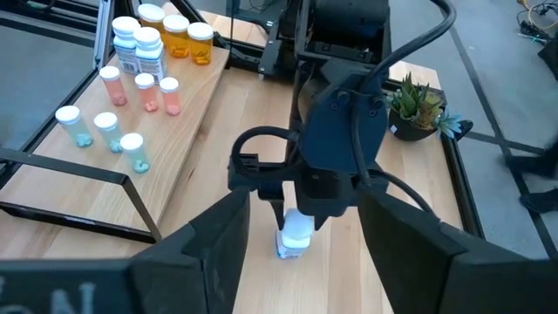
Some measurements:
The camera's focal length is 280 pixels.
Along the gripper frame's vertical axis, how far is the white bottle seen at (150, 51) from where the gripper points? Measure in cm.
For the arm to point straight at the white bottle seen at (150, 51), its up/down shift in the end effector's frame is 5.6 cm up.

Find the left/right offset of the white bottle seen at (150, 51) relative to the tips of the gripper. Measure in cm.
For the white bottle seen at (150, 51): 21.8 cm to the left.

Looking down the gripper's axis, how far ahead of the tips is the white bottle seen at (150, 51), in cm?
Approx. 38.4 cm.

